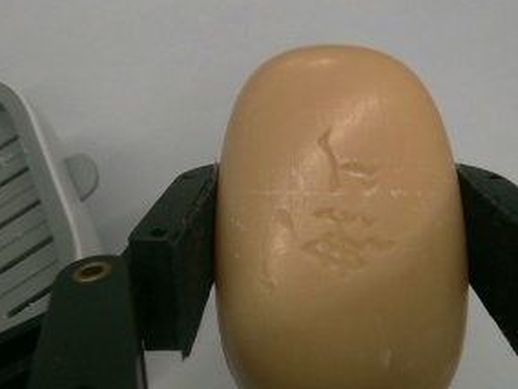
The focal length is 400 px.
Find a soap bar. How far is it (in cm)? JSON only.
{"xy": [343, 273], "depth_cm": 7.5}
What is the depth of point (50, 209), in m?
0.13
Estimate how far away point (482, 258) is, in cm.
8.3
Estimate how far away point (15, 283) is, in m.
0.13
